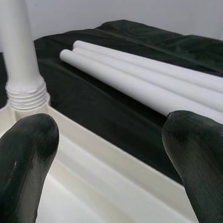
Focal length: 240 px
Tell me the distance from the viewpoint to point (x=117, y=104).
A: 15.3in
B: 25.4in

A

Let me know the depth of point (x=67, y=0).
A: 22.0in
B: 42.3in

A

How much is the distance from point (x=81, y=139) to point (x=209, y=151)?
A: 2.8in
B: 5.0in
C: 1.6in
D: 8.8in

D

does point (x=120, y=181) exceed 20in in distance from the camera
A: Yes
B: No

B

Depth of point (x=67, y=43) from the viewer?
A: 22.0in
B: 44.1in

A

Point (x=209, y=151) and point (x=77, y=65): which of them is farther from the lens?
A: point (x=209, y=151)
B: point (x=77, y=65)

B

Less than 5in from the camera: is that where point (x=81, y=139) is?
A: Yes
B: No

B

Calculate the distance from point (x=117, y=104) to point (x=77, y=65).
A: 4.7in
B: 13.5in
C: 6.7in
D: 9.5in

A

